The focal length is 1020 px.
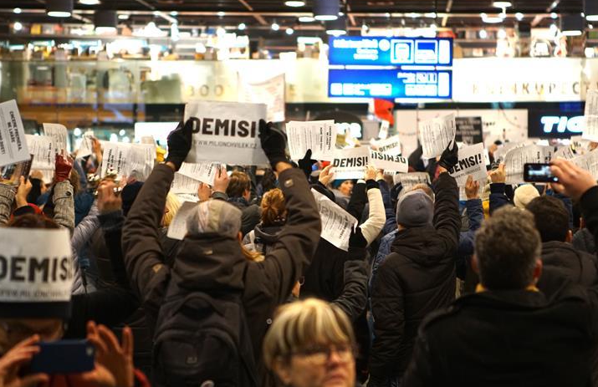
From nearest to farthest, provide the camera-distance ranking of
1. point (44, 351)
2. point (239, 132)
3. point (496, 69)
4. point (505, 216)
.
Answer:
point (44, 351) < point (505, 216) < point (239, 132) < point (496, 69)

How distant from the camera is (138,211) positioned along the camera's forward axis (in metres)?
4.02

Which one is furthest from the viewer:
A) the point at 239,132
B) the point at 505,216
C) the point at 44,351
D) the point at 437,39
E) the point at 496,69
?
the point at 496,69

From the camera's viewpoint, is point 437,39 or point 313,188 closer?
point 313,188

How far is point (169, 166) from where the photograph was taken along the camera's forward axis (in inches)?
164

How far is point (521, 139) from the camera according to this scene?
19732 millimetres

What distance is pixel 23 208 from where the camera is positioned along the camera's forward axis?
196 inches

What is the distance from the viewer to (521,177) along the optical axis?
7929 mm

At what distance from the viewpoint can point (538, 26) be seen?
23.3 m

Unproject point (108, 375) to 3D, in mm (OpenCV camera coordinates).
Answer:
(-454, 434, 2442)

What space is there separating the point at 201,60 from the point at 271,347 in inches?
743

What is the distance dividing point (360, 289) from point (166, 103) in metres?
16.0

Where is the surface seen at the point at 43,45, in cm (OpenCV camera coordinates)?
(-534, -309, 2141)

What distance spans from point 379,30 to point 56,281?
19.2 metres

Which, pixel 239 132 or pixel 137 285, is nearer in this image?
pixel 137 285

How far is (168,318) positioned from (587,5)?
52.5 ft

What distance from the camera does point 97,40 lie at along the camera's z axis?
21179 mm

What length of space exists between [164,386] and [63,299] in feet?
3.13

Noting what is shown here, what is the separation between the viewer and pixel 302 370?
8.00ft

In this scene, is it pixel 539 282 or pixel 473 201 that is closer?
pixel 539 282

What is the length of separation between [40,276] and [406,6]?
21.3m

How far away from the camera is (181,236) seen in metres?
4.31

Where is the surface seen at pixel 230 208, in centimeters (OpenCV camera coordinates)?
(-25, 6, 380)
